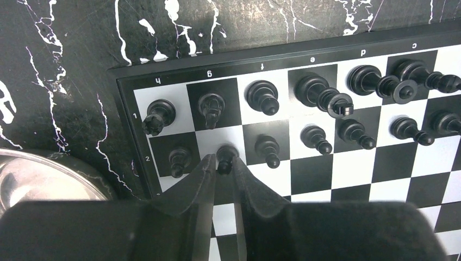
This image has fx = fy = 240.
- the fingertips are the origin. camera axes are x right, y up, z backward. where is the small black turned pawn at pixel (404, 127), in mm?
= (123, 21, -9)
